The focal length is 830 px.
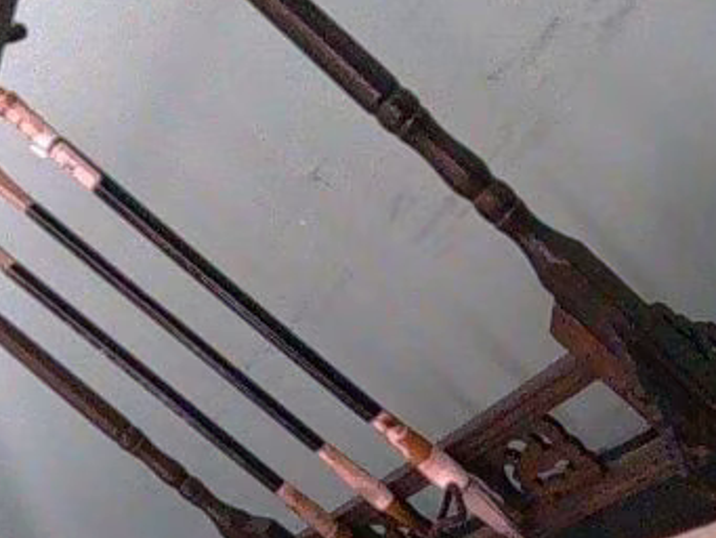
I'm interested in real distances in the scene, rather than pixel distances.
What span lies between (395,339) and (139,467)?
348 millimetres

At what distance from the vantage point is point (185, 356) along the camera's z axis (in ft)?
1.887

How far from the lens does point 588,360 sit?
0.878 feet

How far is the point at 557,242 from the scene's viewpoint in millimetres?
258

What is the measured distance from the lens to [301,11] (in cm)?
24.9

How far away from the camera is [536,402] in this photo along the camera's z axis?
0.291 m

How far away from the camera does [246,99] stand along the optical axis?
1.393ft

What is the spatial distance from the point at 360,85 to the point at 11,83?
31.3 centimetres

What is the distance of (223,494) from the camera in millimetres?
682

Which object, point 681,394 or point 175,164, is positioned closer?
point 681,394

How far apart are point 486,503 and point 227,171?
0.236 metres

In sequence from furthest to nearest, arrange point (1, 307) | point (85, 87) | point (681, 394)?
point (1, 307) → point (85, 87) → point (681, 394)

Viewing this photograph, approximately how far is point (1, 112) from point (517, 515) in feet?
0.823

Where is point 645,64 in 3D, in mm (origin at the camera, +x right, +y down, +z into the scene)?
(113, -79, 329)

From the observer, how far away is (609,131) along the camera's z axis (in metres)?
0.351

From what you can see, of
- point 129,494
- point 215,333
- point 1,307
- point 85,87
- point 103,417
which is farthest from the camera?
point 129,494

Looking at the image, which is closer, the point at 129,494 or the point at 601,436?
the point at 601,436

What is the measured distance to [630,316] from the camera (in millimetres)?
256

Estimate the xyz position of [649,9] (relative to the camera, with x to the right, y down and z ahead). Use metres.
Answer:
(0.110, -0.097, 0.318)

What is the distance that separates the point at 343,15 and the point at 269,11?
0.128 metres

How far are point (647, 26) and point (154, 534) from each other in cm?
65.8

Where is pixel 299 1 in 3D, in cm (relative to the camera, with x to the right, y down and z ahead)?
(-1.7, -7.7, 25.0)

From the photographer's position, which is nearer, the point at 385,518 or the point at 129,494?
the point at 385,518
